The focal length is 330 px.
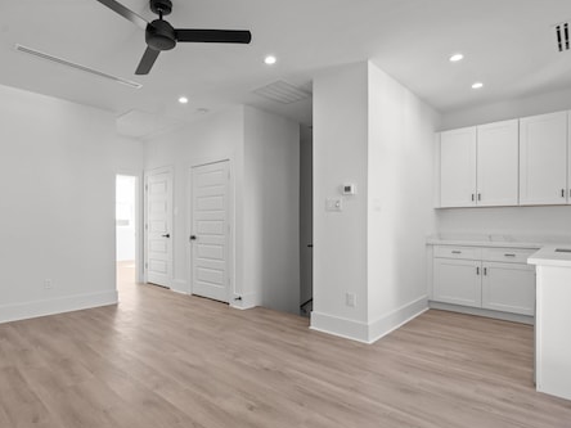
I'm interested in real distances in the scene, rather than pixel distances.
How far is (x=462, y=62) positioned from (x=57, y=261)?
5331 mm

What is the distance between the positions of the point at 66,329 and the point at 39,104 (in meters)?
2.90

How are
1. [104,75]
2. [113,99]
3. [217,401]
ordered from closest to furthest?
1. [217,401]
2. [104,75]
3. [113,99]

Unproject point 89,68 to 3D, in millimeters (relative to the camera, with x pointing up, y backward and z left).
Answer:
(1560, -3394, 2122)

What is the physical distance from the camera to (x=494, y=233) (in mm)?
5215

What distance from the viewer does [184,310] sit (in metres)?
4.37

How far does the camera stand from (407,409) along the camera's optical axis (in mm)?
2246

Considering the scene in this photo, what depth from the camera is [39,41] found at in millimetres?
2816

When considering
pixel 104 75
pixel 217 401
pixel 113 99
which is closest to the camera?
pixel 217 401

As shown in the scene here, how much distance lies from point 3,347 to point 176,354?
1729 millimetres

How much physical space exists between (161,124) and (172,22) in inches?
120

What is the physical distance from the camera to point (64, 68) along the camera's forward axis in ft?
11.0

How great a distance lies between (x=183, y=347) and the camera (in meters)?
3.04

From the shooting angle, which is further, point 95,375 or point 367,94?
point 367,94

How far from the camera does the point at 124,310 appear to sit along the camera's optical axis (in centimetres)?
428

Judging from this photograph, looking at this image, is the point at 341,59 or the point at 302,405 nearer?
the point at 302,405

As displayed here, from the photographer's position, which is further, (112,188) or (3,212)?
(112,188)

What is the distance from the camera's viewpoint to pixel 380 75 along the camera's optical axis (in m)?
3.86

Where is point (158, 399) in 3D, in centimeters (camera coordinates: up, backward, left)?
(-127, -210, 87)

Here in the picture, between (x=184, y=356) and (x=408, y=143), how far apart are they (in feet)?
11.9

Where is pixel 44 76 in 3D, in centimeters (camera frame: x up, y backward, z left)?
(156, -350, 275)

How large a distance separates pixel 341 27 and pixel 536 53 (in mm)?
2072

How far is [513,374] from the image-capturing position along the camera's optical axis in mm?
2901
